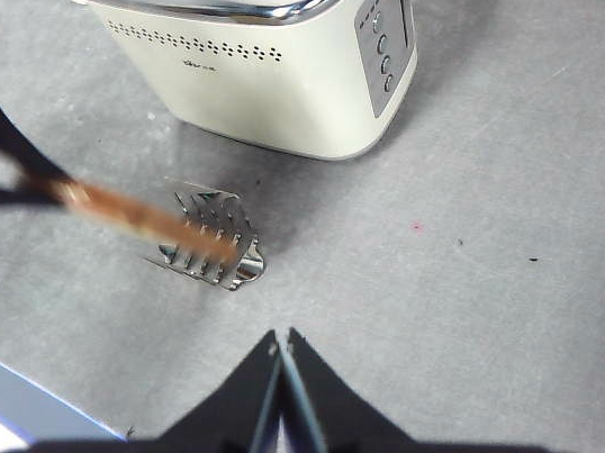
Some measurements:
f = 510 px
Q1. Gripper needs to face the toaster at pixel <261, 68>. What's the shift across and up/down (centimeters)? No need to be exact.
A1. 2 cm left; 6 cm up.

Q2. What's the forward offset of the toaster at pixel <261, 68> from the fingertips along the tool axis (centimeters)? No need to be exact.
A2. About 29 cm.

